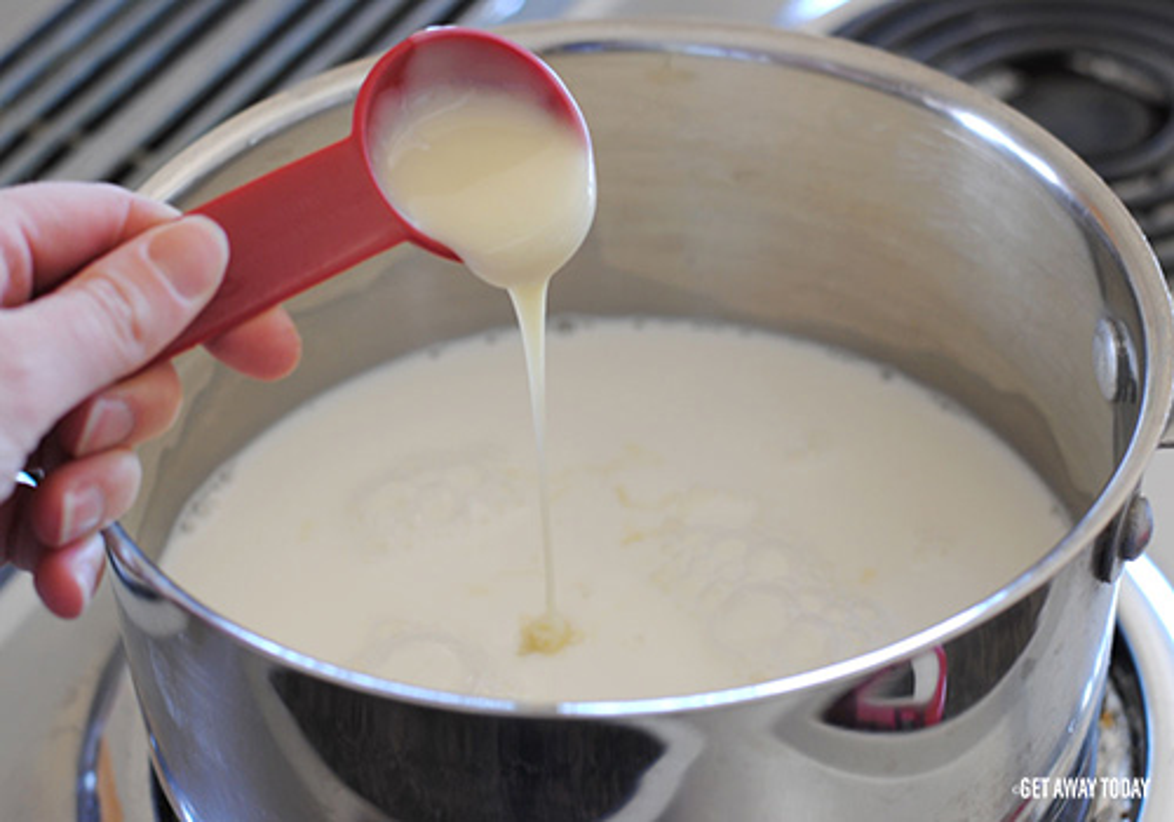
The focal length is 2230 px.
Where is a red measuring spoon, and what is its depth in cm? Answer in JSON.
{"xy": [343, 182], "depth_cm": 37.0}
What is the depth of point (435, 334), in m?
0.50
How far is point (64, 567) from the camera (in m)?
0.36
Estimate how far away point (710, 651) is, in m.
0.41
